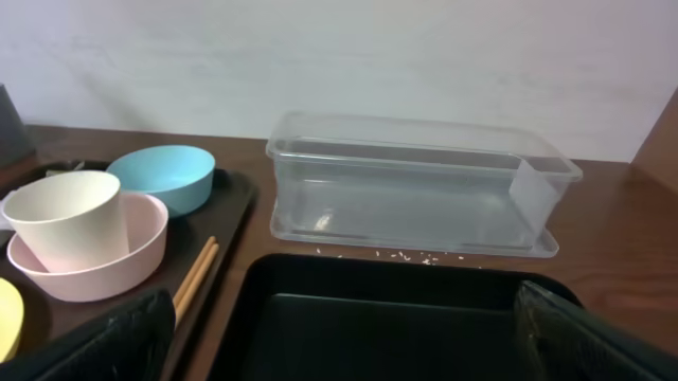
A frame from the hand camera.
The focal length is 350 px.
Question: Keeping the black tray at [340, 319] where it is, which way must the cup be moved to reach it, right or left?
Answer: right

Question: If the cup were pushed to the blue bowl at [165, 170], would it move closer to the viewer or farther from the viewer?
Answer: farther

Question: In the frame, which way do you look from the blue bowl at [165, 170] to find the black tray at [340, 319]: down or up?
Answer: down

